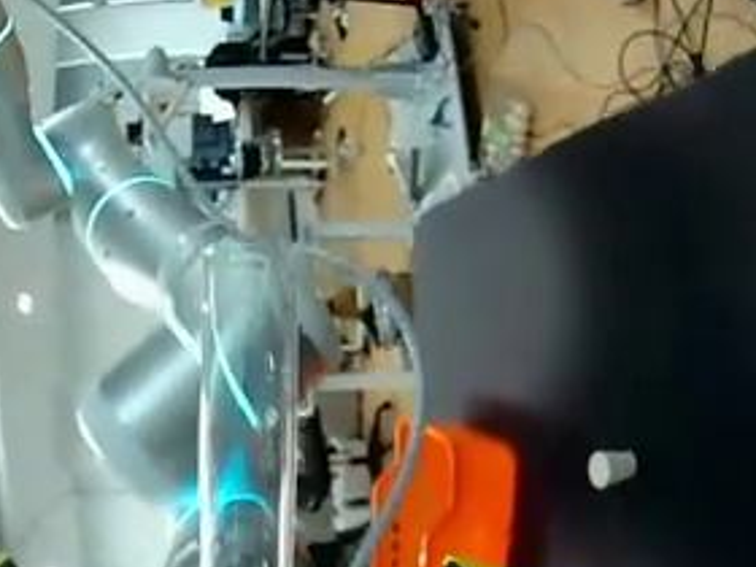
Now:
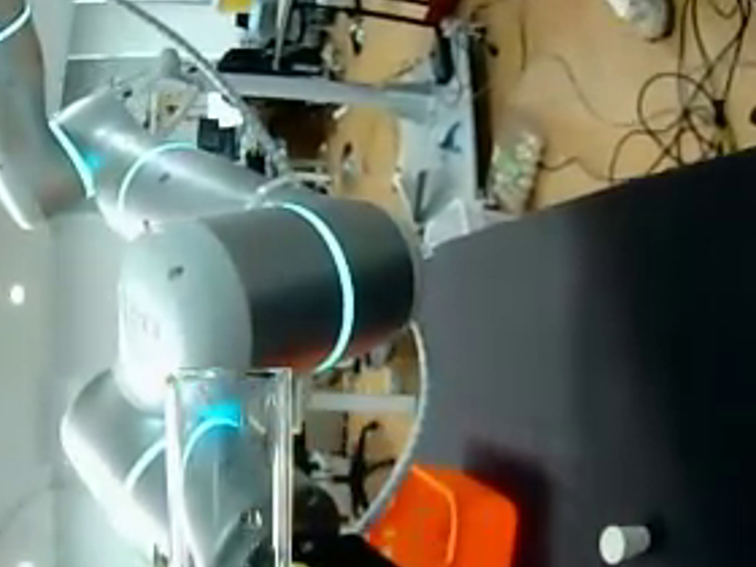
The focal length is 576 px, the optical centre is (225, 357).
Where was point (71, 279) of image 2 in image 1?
[78, 284]
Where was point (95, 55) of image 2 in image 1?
[86, 59]
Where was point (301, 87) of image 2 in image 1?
[289, 76]
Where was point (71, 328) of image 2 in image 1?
[81, 332]
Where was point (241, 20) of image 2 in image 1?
[226, 14]
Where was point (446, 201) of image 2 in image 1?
[441, 176]
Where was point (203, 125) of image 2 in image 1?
[197, 121]
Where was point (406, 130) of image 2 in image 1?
[396, 110]
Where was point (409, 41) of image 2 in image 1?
[392, 22]
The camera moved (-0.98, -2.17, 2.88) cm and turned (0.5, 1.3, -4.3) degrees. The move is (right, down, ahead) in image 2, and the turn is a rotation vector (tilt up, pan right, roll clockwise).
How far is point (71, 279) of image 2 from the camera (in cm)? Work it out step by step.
Match in image 1: (78, 284)
Lens distortion: small
Without the rotation = (78, 284) rotated by (-0.5, -1.3, 4.3) degrees = (70, 277)
Disparity in y = 277 - 279 = -2 px, too small to triangulate
Estimated depth ≈ 522.1 cm
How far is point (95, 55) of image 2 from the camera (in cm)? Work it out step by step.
Match in image 1: (86, 59)
Lens distortion: too large to triangulate
Estimated depth ≈ 523.7 cm
